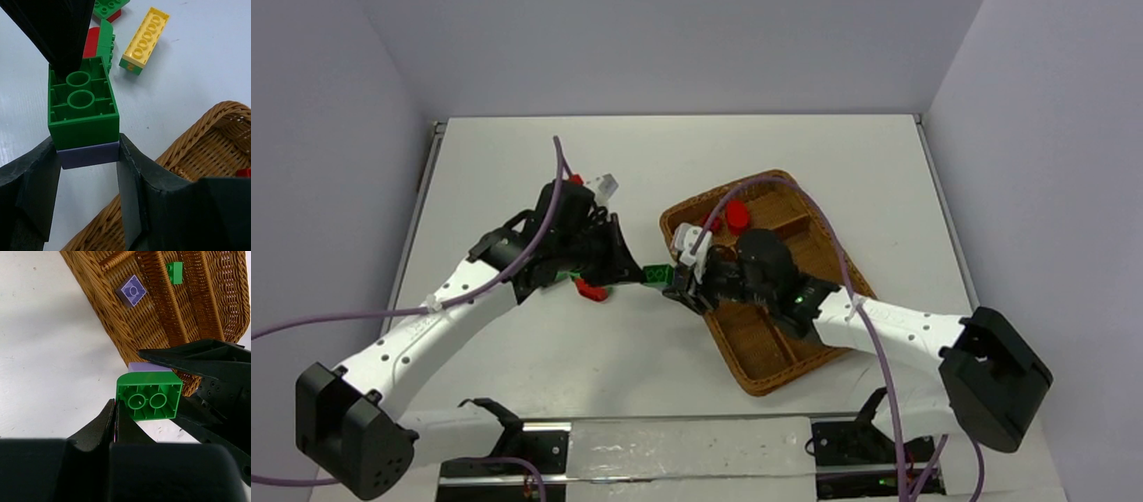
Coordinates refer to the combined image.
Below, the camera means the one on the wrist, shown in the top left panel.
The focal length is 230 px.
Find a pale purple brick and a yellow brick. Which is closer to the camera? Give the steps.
Pale purple brick: pixel (88, 153), depth: about 11.9 cm
Yellow brick: pixel (145, 40), depth: about 30.4 cm
Compare the depths: 11.9 < 30.4
Closer to the camera: pale purple brick
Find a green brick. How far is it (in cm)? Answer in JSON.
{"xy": [80, 102], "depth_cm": 11.6}
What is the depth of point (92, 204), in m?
0.271
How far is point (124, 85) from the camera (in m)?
0.333
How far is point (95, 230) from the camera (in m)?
0.208
